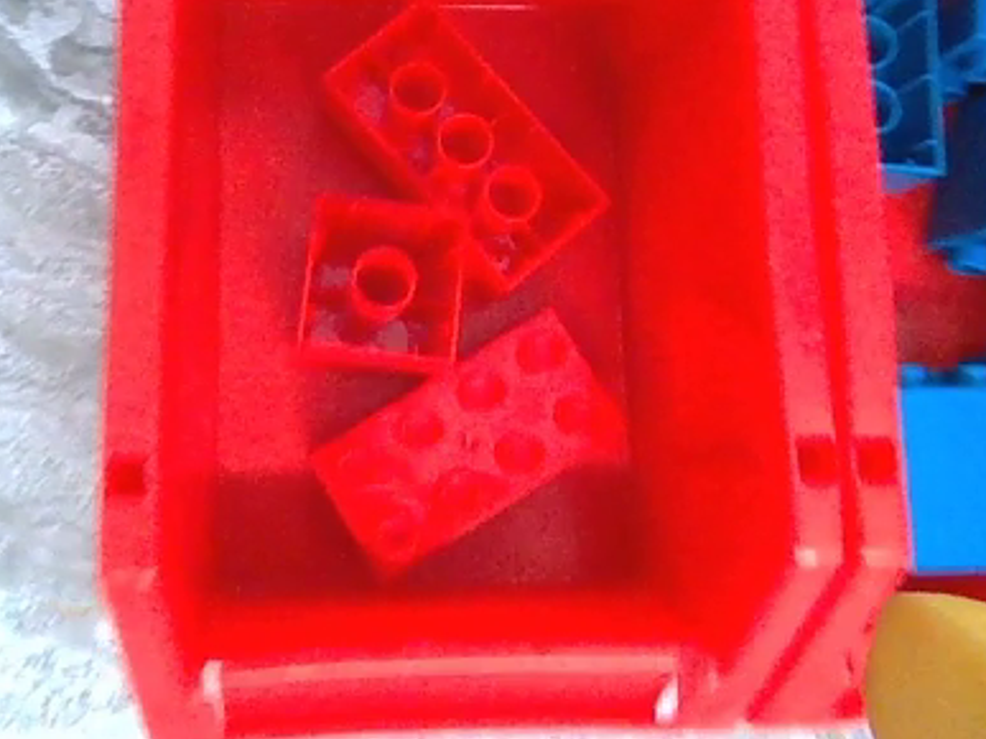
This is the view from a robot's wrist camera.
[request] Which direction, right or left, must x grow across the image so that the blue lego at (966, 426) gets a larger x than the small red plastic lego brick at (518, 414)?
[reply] right
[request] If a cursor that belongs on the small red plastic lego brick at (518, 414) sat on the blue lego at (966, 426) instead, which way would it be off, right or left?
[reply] right
